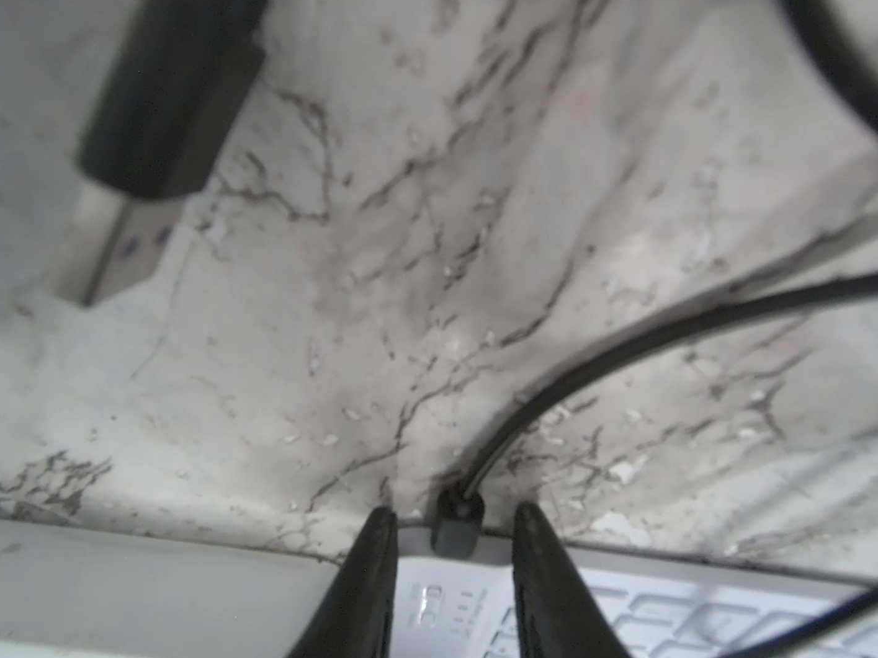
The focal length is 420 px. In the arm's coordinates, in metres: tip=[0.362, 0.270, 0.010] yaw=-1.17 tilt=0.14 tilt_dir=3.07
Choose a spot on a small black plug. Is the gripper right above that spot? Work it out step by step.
Small black plug: at (456, 529)
Spot straight below the gripper: (446, 533)
Gap right in the image ≈ 0.002 m
Gap up in the image ≈ 0.006 m
Image right, in the arm's axes = (cos(yaw), sin(yaw)) = (cos(-1.17), sin(-1.17)) = (0.390, -0.921)
Image up, in the arm's axes = (-sin(yaw), cos(yaw)) = (0.921, 0.390)
Move = gap right × image right + gap up × image up = 0.002 × (0.390, -0.921) + 0.006 × (0.921, 0.390) = (0.006, 0.000) m
Target = tip + move = (0.362, 0.270) + (0.006, 0.000) = (0.368, 0.270) m
Distance to move = √(0.006² + 0.000²) = 0.006 m
Lined up (within 0.02 m)? 0.006 < 0.02, so yes
